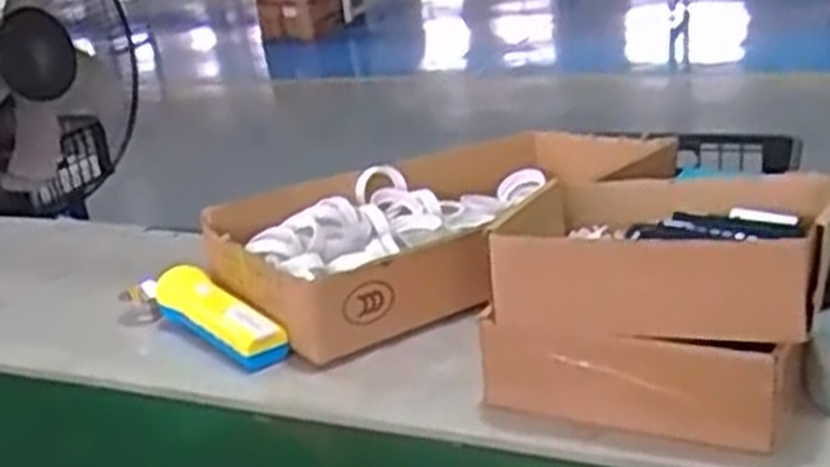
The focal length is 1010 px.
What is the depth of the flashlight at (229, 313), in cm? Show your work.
Edge pixels: (158, 277), (285, 358)
Actual size ≈ 13.2 cm
Size in pixels = √((285 - 158)² + (358 - 277)²) = 151 px
Distance = focal length · actual size / size in pixels = 1010 · 13.2 / 151 = 88.3 cm
